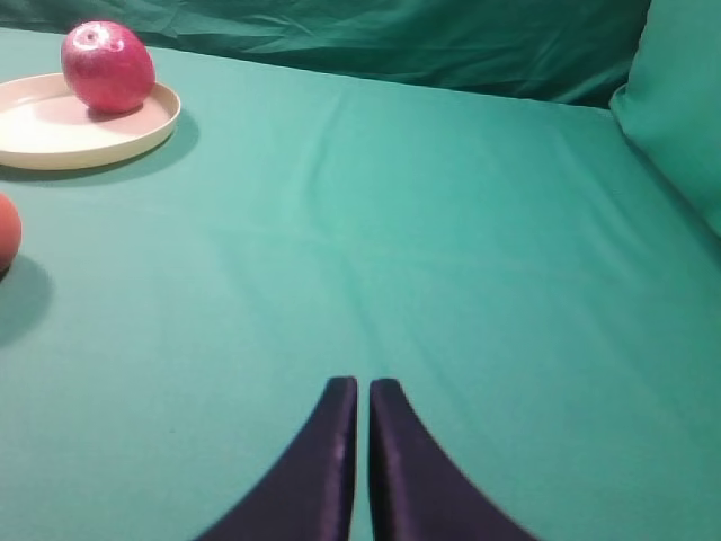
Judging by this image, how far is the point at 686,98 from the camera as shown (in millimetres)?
498

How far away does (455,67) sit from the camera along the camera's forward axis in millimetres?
707

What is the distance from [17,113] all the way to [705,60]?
62.0cm

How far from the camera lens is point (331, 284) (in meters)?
0.37

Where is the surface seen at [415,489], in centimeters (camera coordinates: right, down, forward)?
(0.8, 3.1, 7.6)

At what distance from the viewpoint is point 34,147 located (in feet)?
1.58

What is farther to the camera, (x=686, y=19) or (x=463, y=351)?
(x=686, y=19)

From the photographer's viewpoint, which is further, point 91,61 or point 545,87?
point 545,87

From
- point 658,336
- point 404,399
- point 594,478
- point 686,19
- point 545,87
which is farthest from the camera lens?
point 545,87

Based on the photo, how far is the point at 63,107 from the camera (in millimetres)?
552

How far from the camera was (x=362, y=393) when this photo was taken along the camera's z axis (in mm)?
295

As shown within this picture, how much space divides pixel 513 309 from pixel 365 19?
48.0 cm

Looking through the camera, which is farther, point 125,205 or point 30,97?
point 30,97

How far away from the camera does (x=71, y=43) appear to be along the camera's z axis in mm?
509

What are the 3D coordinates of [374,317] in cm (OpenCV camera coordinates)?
(1.0, 3.5, 34.4)

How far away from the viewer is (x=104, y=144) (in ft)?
1.63

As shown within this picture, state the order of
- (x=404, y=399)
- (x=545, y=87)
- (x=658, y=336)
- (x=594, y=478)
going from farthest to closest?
(x=545, y=87)
(x=658, y=336)
(x=594, y=478)
(x=404, y=399)

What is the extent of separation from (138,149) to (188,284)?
18.7 centimetres

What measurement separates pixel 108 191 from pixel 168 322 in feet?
0.55

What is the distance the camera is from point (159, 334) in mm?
319

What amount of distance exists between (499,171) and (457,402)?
28.3 centimetres

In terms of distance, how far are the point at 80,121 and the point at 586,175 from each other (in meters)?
0.48

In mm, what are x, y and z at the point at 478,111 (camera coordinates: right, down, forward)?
(135, -171, 633)
